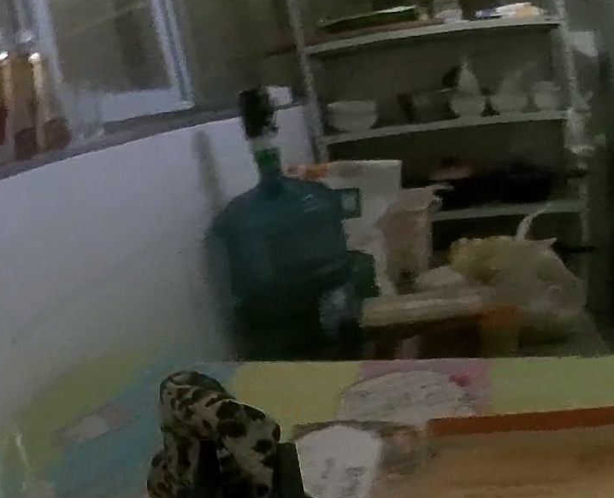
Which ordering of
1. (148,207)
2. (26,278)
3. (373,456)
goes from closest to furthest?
(373,456)
(26,278)
(148,207)

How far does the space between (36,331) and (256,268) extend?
54.8 cm

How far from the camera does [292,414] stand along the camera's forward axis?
0.433 metres

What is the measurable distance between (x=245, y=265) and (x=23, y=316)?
1.836ft

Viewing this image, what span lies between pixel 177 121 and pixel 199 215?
0.202m

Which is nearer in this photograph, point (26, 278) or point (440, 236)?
point (26, 278)

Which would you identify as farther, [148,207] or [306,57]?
[306,57]

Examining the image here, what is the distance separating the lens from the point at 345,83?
6.987 feet

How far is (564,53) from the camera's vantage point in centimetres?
165.5

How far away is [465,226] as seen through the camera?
1.937 metres

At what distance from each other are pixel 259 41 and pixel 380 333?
1.316 metres

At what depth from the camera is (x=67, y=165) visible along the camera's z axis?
67.9 cm

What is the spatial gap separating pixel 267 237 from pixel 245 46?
3.220 feet

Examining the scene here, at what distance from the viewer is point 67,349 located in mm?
633

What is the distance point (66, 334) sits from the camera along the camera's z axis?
0.634 meters

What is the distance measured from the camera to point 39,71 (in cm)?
62.8

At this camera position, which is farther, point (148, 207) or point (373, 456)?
point (148, 207)

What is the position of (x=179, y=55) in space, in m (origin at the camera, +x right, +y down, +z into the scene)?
(-0.302, -0.486, 1.216)

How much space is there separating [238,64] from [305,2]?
63.9 cm

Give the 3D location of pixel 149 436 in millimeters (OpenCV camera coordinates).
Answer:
(-139, 166, 432)

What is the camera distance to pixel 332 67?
2.127m

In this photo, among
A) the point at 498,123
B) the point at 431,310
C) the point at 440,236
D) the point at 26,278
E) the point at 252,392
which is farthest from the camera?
the point at 440,236

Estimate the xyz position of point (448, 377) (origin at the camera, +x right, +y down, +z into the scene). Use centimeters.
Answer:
(12.7, 11.0, 44.5)
